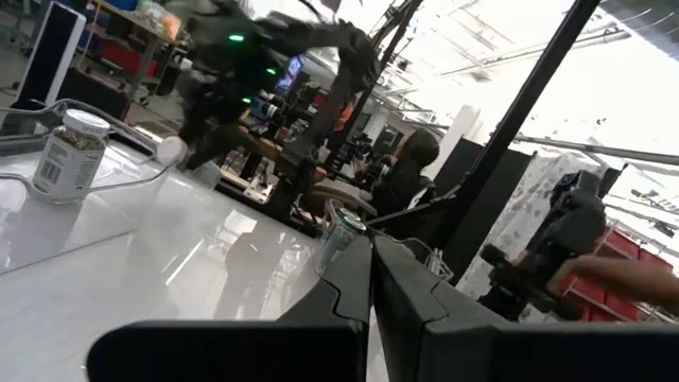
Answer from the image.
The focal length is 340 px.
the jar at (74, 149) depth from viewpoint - 40.5 centimetres
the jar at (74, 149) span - 10.7 centimetres
